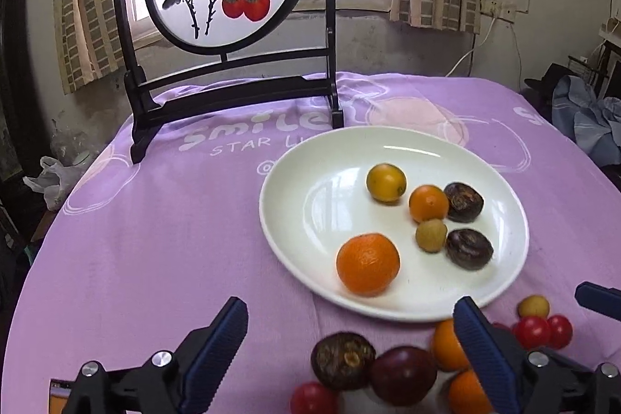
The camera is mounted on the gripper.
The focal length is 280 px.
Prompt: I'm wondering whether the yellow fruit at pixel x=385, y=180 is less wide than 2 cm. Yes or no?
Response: No.

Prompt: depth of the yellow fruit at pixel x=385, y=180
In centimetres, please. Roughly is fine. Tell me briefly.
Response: It's about 26 cm away.

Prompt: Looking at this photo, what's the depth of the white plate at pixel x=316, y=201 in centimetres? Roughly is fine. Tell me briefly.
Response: It's about 28 cm away.

